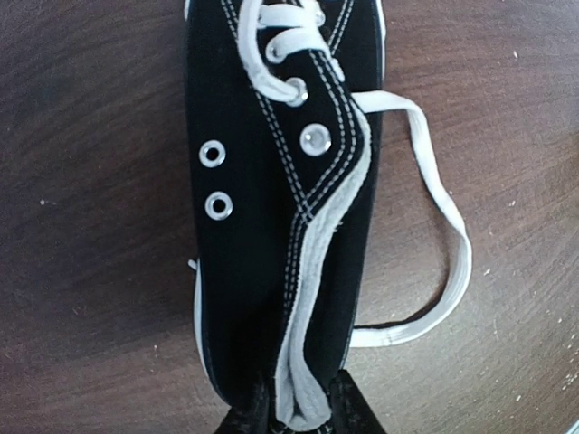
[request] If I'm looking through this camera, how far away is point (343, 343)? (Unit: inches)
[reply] Maybe 4in.
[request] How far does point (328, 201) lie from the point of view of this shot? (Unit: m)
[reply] Point (328, 201) sits about 0.09m away.
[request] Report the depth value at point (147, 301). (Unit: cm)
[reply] Somewhere near 13cm.
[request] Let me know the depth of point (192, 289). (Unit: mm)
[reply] I'd estimate 129mm.
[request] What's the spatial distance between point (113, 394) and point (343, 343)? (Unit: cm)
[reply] I get 12cm.
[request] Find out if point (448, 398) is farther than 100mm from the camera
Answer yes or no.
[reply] Yes
